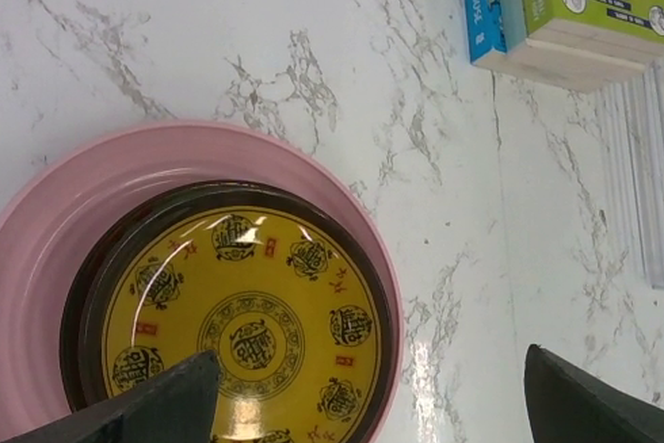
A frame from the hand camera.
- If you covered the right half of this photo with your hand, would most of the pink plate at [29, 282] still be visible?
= yes
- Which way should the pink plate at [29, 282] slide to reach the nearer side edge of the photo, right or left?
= left
